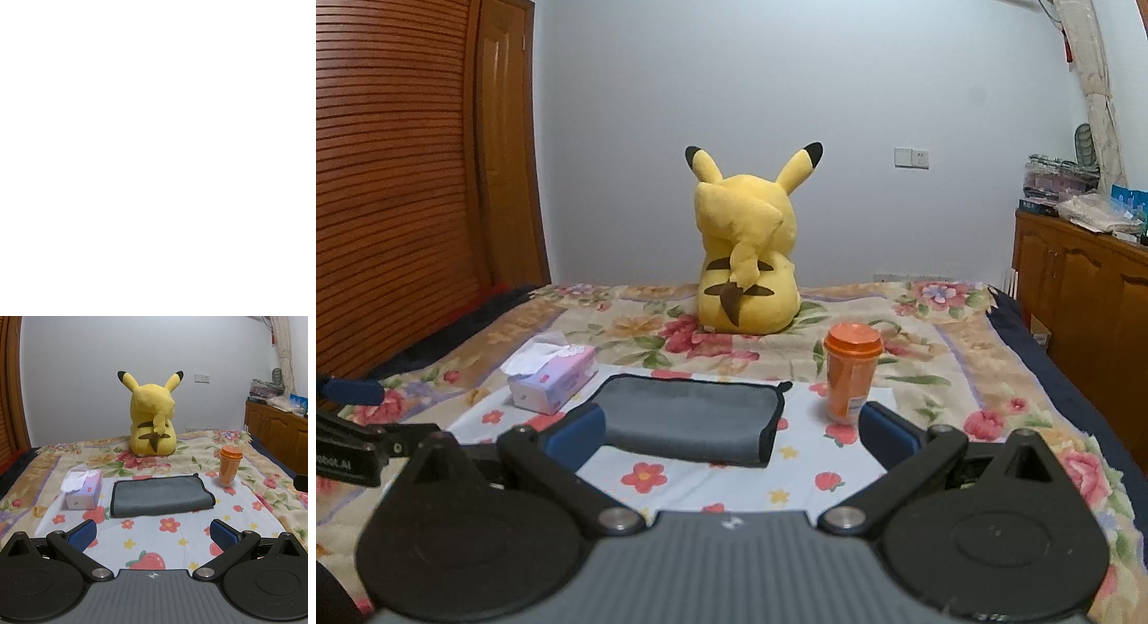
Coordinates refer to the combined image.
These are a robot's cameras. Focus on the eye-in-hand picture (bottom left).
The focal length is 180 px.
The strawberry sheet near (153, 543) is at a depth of 38.0cm.
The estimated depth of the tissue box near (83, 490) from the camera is 47.3cm.
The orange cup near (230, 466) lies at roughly 55.3cm from the camera.
